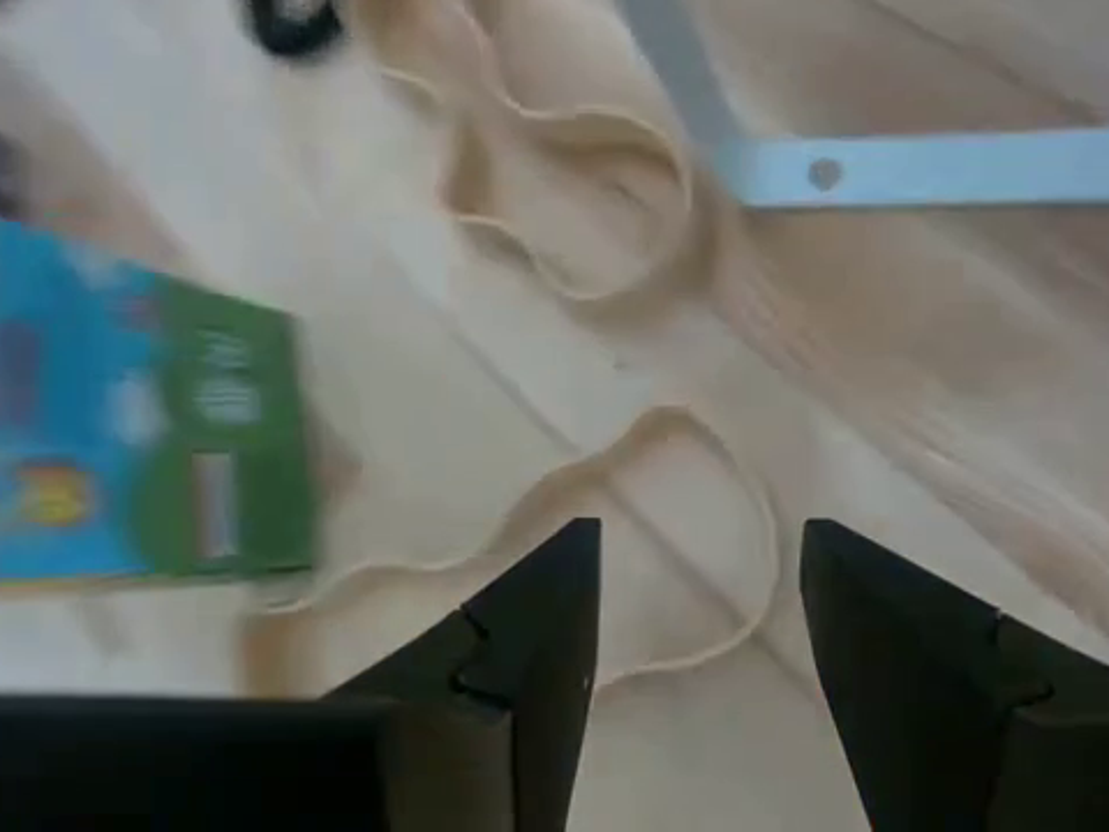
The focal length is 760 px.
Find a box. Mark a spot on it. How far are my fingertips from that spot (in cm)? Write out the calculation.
Where the fingertips would meet: pixel (703, 548), depth: about 10.9 cm
Box: pixel (100, 431), depth: about 14.9 cm
Forward = object depth - fingertip depth = 14.9 - 10.9 = 4.0 cm
Right of the fingertips: about -11.6 cm
Down from the fingertips: about -1.6 cm
Straight-line distance = sqrt(forward^2 + right^2 + down^2) = sqrt(4.0^2 + (-11.6)^2 + (-1.6)^2) = 12.4 cm
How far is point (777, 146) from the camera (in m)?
0.167
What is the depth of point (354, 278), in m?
0.205
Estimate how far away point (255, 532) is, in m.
0.178
